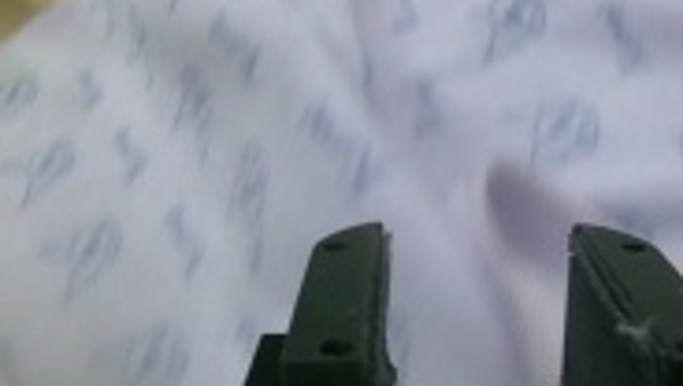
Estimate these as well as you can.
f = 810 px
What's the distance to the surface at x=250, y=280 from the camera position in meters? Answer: 0.228 m
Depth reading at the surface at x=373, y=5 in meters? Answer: 0.299 m
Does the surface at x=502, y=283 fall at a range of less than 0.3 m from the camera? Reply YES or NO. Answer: YES
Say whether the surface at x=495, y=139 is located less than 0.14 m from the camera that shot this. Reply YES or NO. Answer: NO
